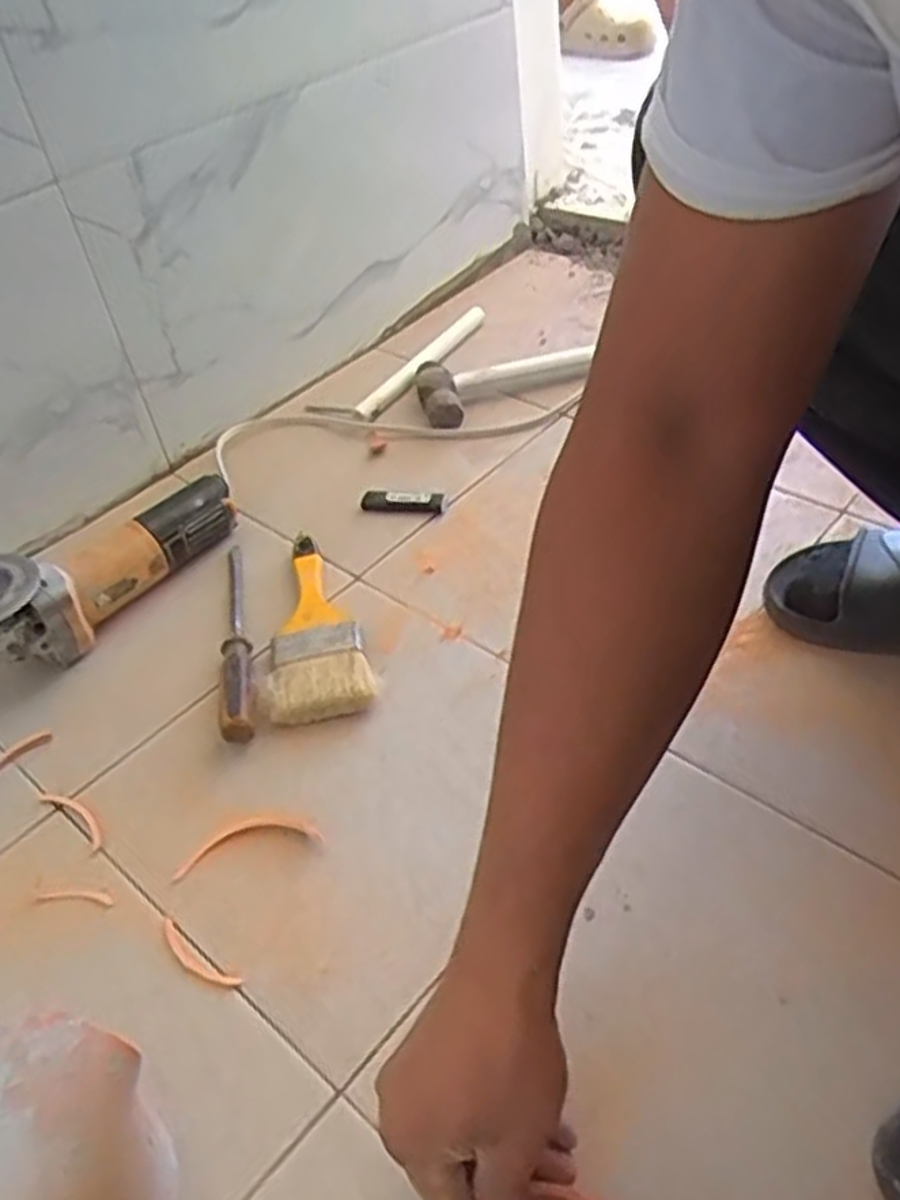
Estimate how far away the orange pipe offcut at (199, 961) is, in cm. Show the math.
Edges: (163, 922), (239, 988)
True size across the line of sight ≈ 6.1 cm
Size in the image = √((239 − 163)² + (988 − 922)²) = 101 px
Focal length ≈ 920 px
Distance = focal length × true size / size in the image = 920 × 6.1 / 101 = 55.6 cm
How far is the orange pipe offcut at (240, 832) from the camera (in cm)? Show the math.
Edges: (172, 879), (322, 836)
True size across the line of sight ≈ 10.7 cm
Size in the image = √((322 − 172)² + (879 − 836)²) = 156 px
Distance = focal length × true size / size in the image = 920 × 10.7 / 156 = 63.1 cm
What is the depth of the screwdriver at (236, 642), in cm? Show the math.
Edges: (233, 543), (236, 742)
True size across the line of sight ≈ 16.3 cm
Size in the image = √((236 − 233)² + (742 − 543)²) = 199 px
Distance = focal length × true size / size in the image = 920 × 16.3 / 199 = 75.4 cm
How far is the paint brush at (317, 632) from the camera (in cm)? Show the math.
Edges: (298, 537), (357, 714)
True size across the line of sight ≈ 15.2 cm
Size in the image = √((357 − 298)² + (714 − 537)²) = 187 px
Distance = focal length × true size / size in the image = 920 × 15.2 / 187 = 74.8 cm
